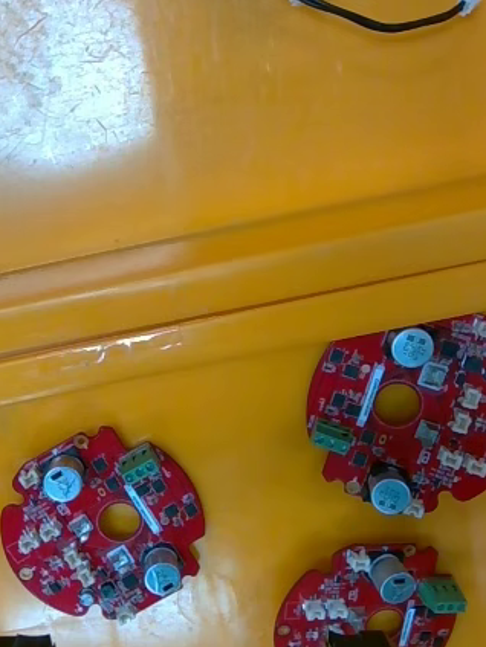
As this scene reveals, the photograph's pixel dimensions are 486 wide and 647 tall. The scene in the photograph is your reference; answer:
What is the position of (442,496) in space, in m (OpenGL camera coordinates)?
(0.091, -0.080, -0.276)

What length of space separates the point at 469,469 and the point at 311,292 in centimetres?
12.4

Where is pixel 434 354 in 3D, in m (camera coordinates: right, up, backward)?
(0.078, -0.013, -0.253)

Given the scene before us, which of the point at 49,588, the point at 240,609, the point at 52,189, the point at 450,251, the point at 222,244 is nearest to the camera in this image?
the point at 450,251

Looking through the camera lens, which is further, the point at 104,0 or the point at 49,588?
the point at 49,588

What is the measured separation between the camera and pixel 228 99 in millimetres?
236

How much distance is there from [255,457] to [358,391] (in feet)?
0.177

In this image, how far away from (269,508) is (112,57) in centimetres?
20.2

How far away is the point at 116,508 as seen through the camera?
268mm

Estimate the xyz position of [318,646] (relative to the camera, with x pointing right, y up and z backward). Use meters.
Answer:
(0.037, -0.155, -0.279)

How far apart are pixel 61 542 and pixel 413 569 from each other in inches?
6.41

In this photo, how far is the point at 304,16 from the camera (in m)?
0.231

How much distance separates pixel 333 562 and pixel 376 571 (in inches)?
0.76

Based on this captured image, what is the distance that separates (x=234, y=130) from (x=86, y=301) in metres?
0.097

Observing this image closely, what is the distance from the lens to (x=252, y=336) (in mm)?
191

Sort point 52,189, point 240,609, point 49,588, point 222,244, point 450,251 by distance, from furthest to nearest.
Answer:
point 240,609, point 49,588, point 52,189, point 222,244, point 450,251

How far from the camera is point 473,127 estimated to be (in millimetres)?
243

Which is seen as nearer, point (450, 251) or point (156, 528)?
point (450, 251)

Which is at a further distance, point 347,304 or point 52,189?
point 52,189

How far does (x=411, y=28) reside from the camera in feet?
0.762

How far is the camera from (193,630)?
0.290m

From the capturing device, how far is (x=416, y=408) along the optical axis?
0.263m

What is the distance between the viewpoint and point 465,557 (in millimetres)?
286
